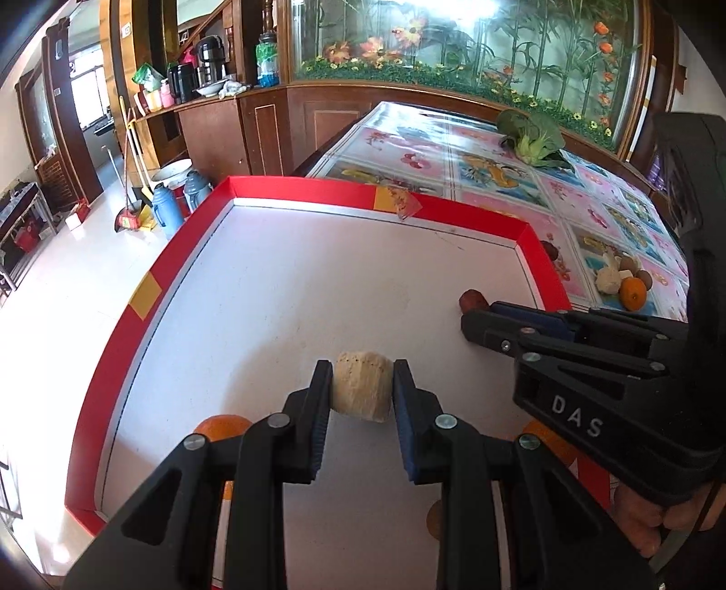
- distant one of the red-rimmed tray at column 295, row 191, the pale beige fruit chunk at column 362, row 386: the red-rimmed tray
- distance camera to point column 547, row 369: 3 inches
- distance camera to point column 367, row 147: 13 inches
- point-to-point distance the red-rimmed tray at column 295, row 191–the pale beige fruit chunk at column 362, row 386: 7 inches
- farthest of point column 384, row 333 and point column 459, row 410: point column 384, row 333
